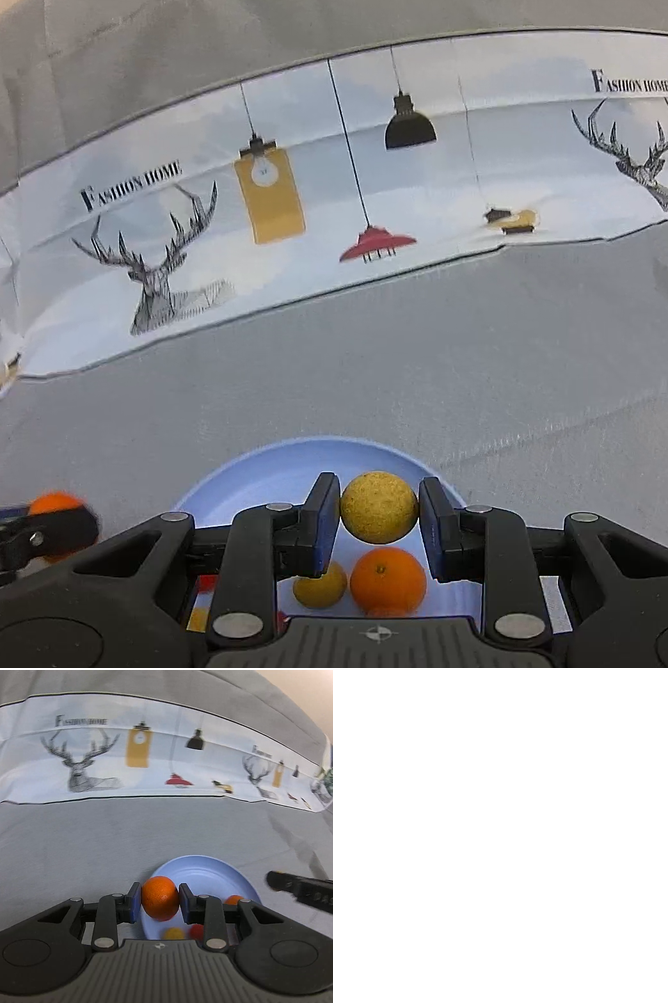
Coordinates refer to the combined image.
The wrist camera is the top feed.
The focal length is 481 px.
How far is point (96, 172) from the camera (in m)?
0.439
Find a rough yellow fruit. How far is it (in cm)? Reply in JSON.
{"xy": [377, 507], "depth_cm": 12.8}
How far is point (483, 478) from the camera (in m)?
0.281
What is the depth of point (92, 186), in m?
0.447
